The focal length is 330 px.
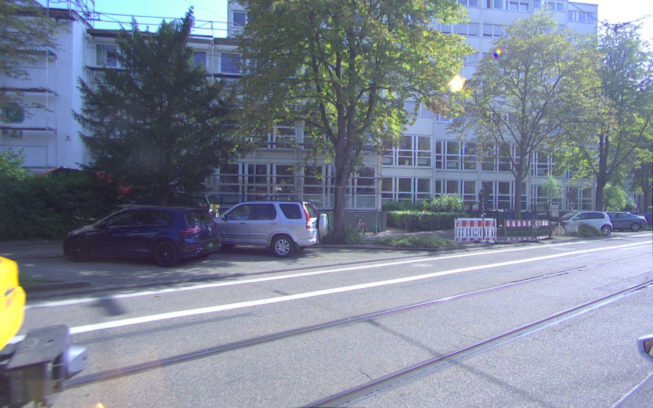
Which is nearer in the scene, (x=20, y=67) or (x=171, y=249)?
(x=20, y=67)

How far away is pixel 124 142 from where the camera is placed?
11.6m

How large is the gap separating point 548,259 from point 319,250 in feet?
22.0

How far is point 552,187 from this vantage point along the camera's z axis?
116 feet

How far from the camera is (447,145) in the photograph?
117 feet

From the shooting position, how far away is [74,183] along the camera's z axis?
1548mm

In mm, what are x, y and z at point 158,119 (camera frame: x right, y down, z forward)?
(-6876, -3380, 13483)

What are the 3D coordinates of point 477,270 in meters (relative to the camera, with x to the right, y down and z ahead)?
(3.43, 1.42, 7.76)

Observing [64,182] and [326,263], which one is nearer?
[64,182]

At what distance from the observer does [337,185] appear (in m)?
13.2

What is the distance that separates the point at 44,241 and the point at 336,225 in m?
10.3

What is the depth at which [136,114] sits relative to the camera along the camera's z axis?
12.8 meters

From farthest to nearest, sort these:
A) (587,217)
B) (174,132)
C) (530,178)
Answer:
(530,178), (587,217), (174,132)

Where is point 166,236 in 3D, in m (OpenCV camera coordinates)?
(-3.97, 0.71, 8.19)

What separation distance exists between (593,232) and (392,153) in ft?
51.6

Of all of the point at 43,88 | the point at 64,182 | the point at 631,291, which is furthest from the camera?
the point at 631,291

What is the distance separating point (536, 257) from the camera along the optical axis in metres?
9.80

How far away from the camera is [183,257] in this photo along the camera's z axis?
926cm

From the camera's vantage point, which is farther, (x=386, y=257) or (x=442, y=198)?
(x=442, y=198)

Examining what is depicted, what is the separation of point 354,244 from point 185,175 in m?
7.13

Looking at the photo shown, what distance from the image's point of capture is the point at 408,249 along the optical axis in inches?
457

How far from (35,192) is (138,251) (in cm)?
645

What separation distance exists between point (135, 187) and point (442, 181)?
2733cm
